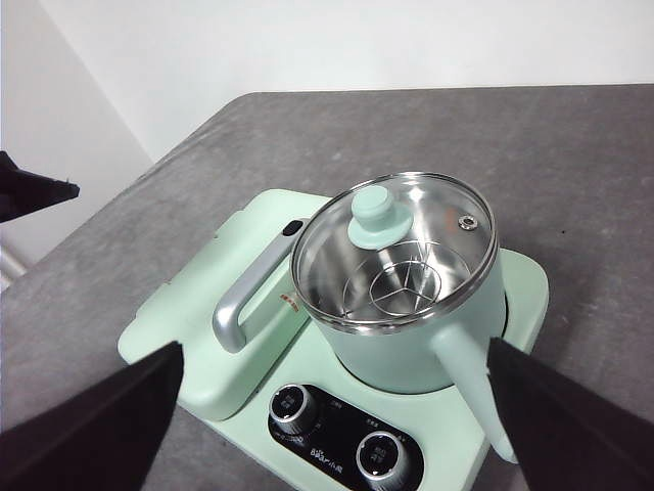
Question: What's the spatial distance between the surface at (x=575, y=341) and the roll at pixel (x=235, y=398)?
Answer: I can't see the roll here.

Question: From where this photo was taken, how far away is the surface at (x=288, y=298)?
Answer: Close to 0.419 m.

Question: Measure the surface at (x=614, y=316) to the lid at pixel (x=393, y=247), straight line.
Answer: Around 0.210 m.

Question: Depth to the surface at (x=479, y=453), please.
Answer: Approximately 0.308 m.

